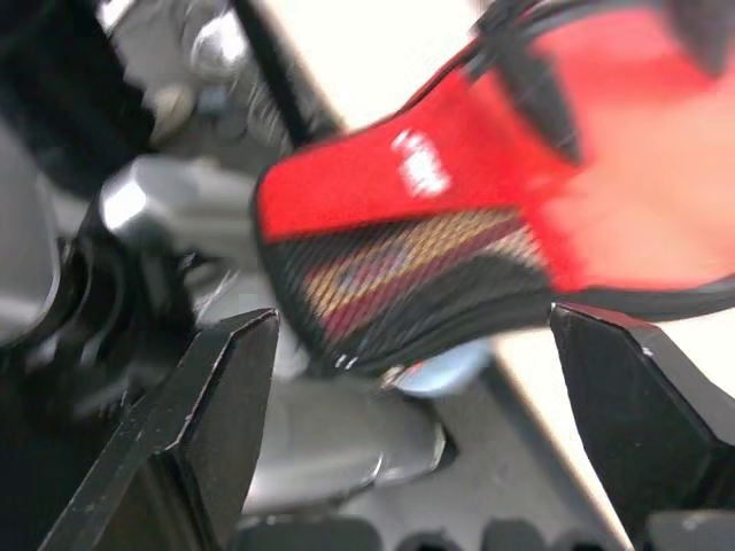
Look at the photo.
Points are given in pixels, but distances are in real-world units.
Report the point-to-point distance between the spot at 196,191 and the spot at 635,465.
The 3D distance between the spot at 196,191 and the spot at 635,465 comes to 47 cm.
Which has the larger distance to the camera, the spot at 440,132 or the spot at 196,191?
Depth comparison of the spot at 440,132 and the spot at 196,191: the farther is the spot at 196,191.
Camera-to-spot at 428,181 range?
The camera sees the spot at 428,181 at a depth of 22 cm.
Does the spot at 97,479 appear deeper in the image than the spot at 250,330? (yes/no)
no
